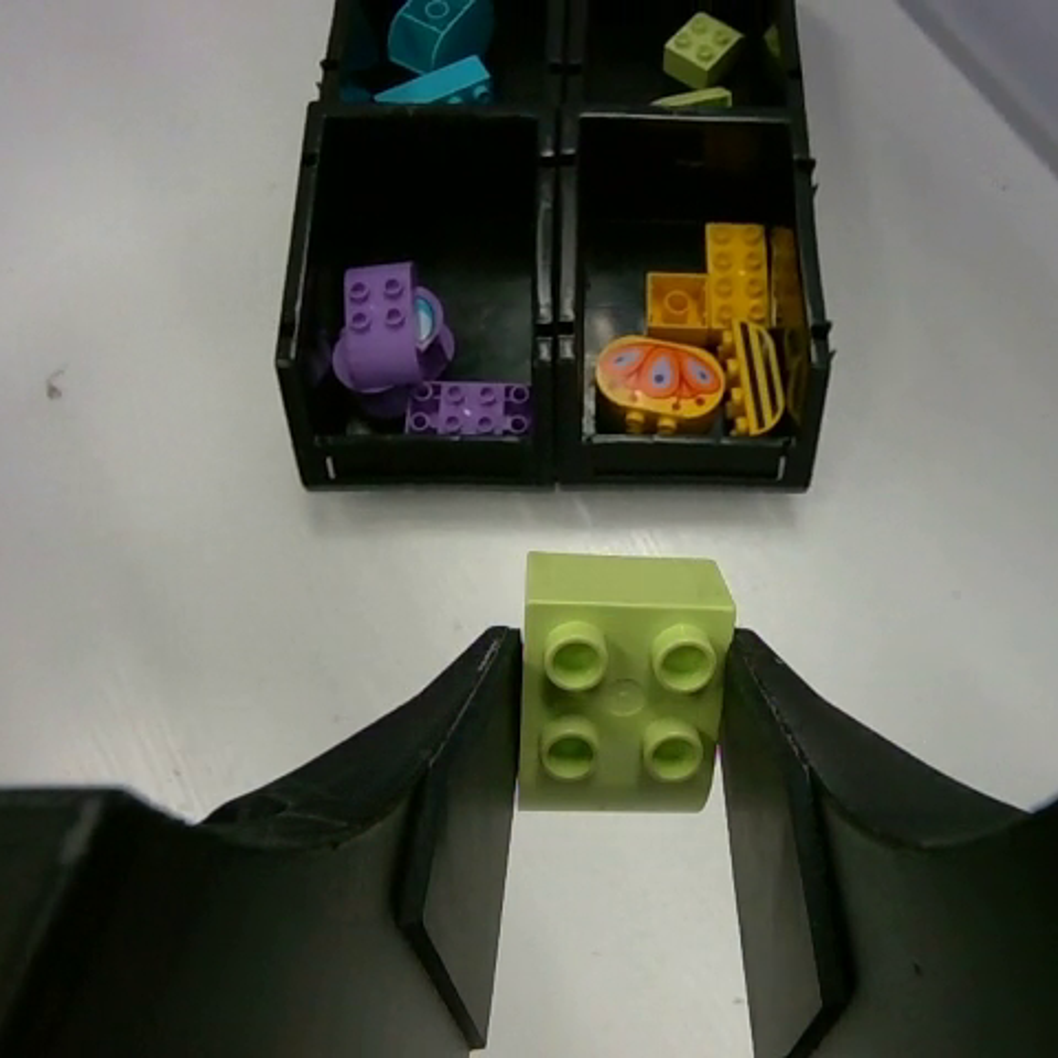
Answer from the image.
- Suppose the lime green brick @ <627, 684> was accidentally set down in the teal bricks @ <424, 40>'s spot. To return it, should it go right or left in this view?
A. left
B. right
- B.
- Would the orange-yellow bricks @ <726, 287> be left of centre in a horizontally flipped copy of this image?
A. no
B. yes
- B.
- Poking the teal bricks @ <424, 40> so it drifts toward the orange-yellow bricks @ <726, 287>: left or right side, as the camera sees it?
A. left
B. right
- A.
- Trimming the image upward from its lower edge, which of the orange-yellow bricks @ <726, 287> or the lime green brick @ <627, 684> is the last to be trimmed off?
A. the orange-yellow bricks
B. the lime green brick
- A.
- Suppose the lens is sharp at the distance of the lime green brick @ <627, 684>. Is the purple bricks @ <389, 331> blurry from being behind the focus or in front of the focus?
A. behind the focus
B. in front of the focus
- A.
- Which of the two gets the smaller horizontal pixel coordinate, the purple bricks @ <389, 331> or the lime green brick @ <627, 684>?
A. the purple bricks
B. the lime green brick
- A.
